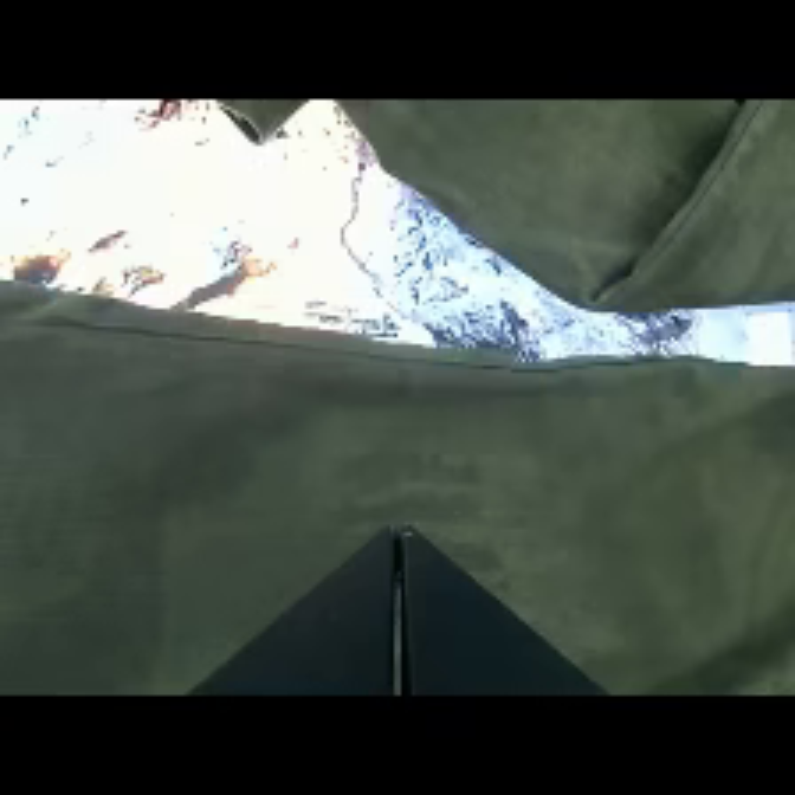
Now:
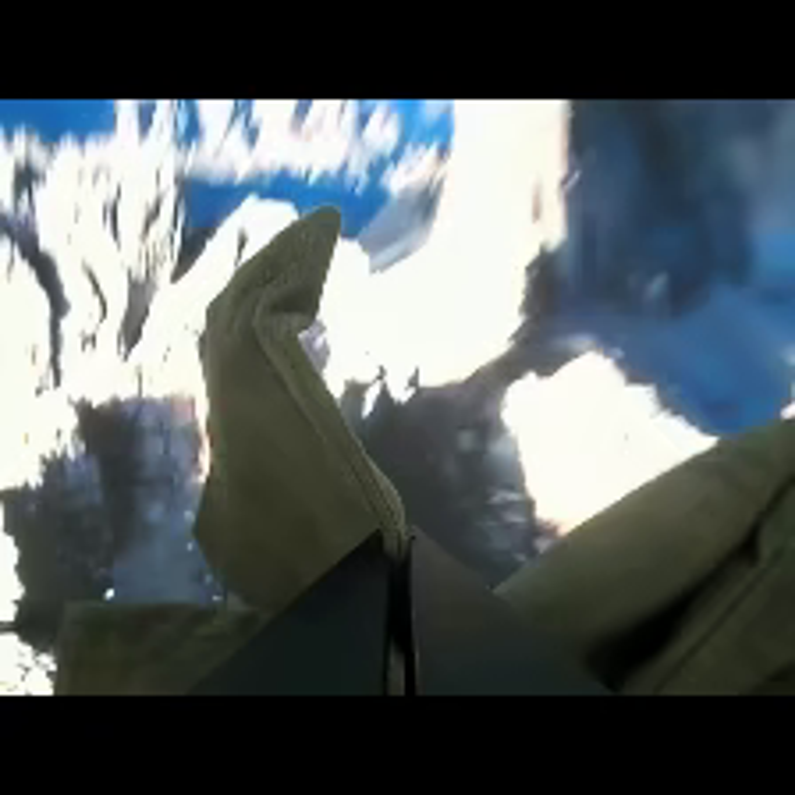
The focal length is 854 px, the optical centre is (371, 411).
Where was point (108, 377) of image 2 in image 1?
out of view
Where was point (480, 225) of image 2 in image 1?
out of view
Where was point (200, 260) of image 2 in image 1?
out of view
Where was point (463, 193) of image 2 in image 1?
out of view
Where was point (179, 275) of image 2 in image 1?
out of view
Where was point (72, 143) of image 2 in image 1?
out of view
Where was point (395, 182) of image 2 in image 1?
out of view
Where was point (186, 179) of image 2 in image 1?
out of view
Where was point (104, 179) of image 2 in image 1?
out of view
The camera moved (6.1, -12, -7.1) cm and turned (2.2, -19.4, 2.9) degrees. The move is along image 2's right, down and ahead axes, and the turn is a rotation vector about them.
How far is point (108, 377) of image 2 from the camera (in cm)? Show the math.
Same point in image 1: out of view, so can't triangulate
Depth by eye ≈ 49.4 cm
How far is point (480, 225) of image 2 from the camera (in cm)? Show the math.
Same point in image 1: out of view, so can't triangulate
Depth by eye ≈ 51.3 cm
